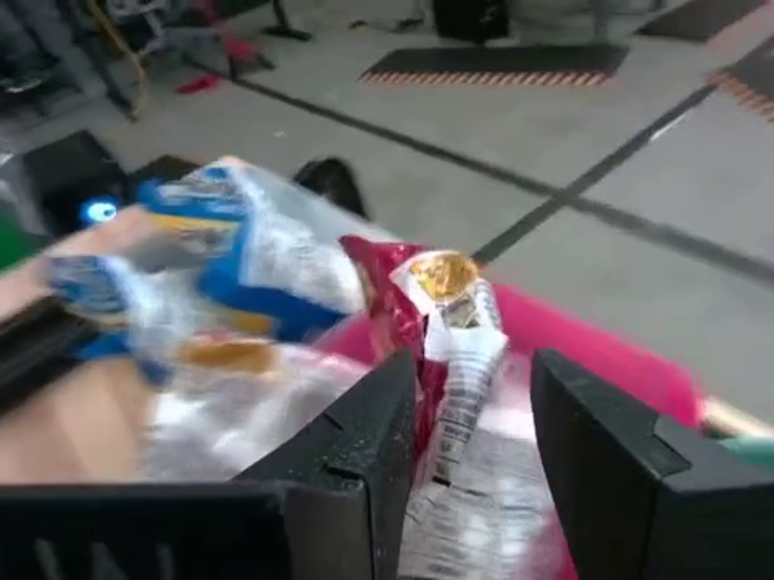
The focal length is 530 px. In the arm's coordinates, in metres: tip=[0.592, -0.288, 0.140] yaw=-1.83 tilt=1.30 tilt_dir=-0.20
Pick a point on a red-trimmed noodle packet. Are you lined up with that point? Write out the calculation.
Red-trimmed noodle packet: at (447, 345)
Where the gripper would land if lowered straight down: (520, 539)
Offset right in the picture: about -0.008 m
Offset up in the picture: about 0.012 m
Picture right, in the arm's axes = (cos(yaw), sin(yaw)) = (cos(-1.83), sin(-1.83)) = (-0.256, -0.967)
Picture up, in the arm's axes = (-sin(yaw), cos(yaw)) = (0.967, -0.256)
Move = offset right * picture right + offset up * picture up = -0.008 * (-0.256, -0.967) + 0.012 * (0.967, -0.256) = (0.014, 0.005) m
New position = tip + move = (0.592, -0.288) + (0.014, 0.005) = (0.606, -0.283) m
Length of the move = sqrt(0.014^2 + 0.005^2) = 0.015 m
Lined up (within 0.02 m)? 0.015 < 0.02, so yes
